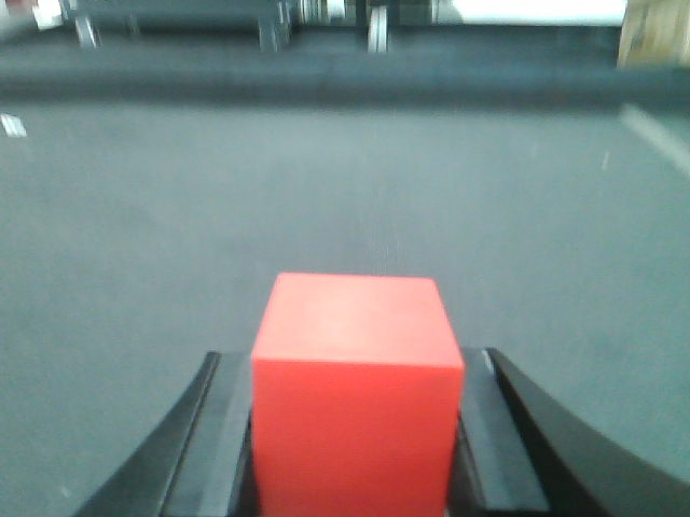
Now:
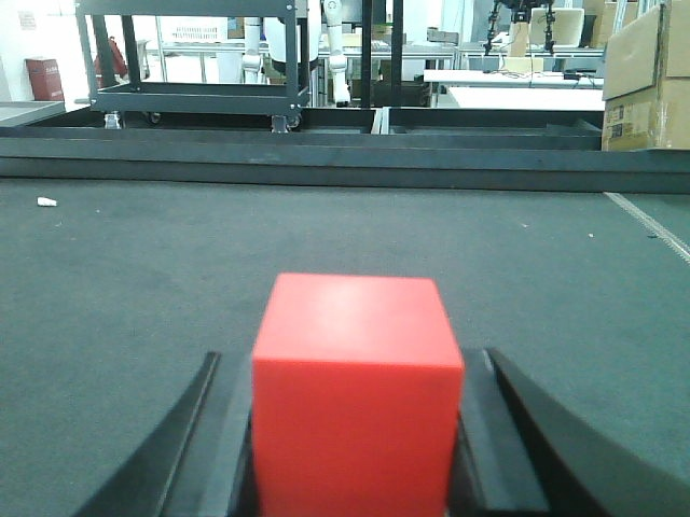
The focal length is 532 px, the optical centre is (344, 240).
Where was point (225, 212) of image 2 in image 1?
[209, 139]
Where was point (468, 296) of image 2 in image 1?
[472, 233]
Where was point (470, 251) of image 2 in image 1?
[474, 181]
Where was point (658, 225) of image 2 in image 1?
[676, 150]
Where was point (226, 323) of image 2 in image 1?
[211, 265]
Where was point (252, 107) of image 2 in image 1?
[237, 17]
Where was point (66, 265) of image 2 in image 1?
[35, 200]
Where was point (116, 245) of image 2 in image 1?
[90, 176]
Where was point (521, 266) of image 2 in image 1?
[529, 198]
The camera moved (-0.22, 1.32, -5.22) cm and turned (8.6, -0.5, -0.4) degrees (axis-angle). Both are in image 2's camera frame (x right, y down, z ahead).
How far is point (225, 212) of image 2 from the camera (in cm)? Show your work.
In image 1: (209, 139)
Lens distortion: small
With the camera's turn undone = (209, 139) rotated by (-8.6, 0.5, 0.4) degrees = (217, 219)
Parallax in x = 217 - 225 = -8 px, too small to triangulate
Estimated depth: about 87.0 cm
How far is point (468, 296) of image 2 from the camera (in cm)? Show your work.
In image 1: (472, 233)
Lens distortion: small
With the camera's turn undone = (472, 233) rotated by (-8.6, 0.5, 0.4) degrees = (478, 314)
Parallax in y = 314 - 296 = 18 px
Pixels from centre = 314 - 240 = 74 px
Depth = (focal length * move down - pixels from centre * move ahead) / parallax = (532 * 1.32 - 74 * (-5.22)) / 18 = (702.24 - (-386.28)) / 18 = 1088.52 / 18 = 60.5 cm
